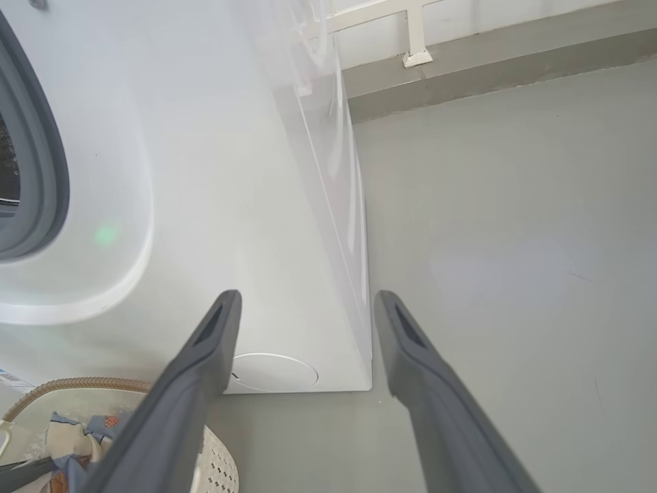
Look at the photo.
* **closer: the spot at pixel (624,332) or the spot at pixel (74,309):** The spot at pixel (74,309).
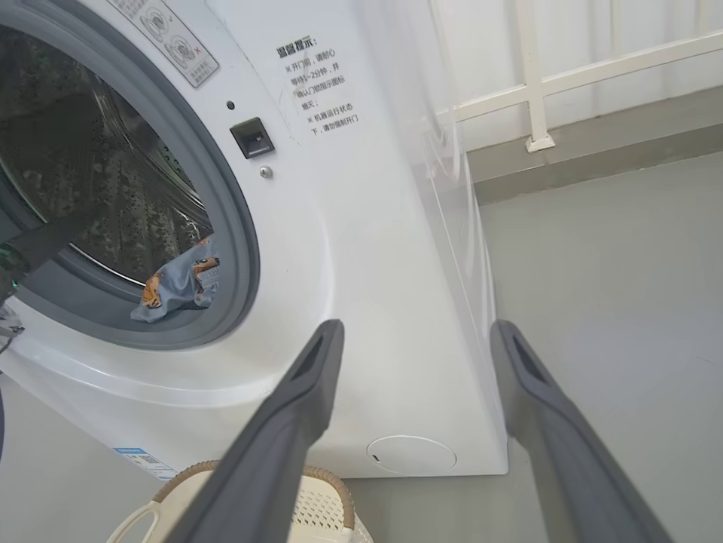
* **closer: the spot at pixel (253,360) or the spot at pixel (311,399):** The spot at pixel (311,399).
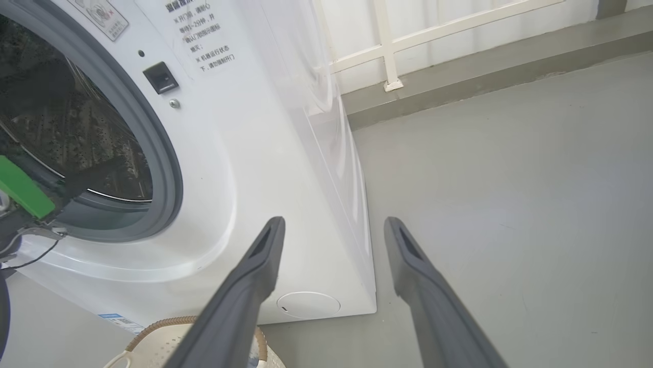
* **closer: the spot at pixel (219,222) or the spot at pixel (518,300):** The spot at pixel (219,222).
